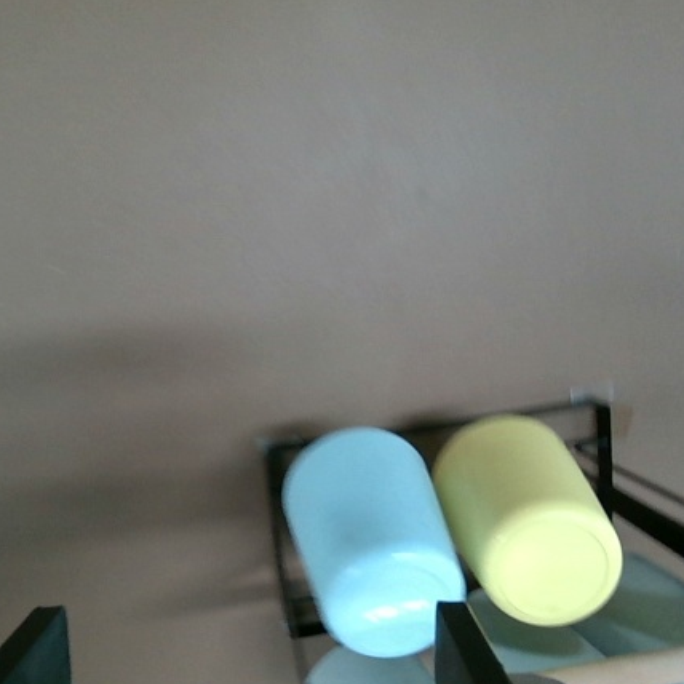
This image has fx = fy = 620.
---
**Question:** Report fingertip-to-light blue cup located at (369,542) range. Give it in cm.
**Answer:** 9.4

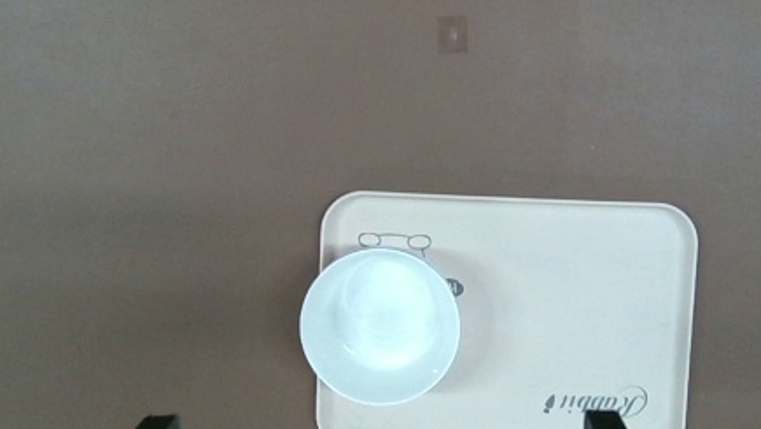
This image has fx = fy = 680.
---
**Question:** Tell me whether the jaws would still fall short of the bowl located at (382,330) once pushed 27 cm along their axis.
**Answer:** yes

